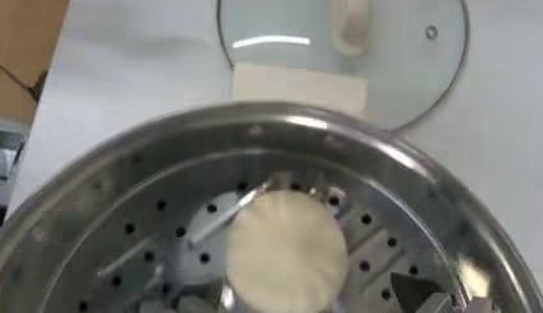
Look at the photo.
For the bun at <284, 265> and pixel <448, 131>, which is farther from the camera?
Pixel <448, 131>
Is pixel <506, 181> further away from the camera than pixel <317, 89>? Yes or no?
Yes
quick q: pixel <251, 120> farther from cam than pixel <18, 97>? Yes or no?
No
What's the length of the vector from pixel <302, 141> to the bun at <284, 265>?
74 millimetres
In this picture, how far from the camera is pixel <302, 141>?
251 millimetres
dist pixel <251, 120> to pixel <23, 250>?
133 millimetres
please estimate depth for pixel <23, 250>
213 millimetres
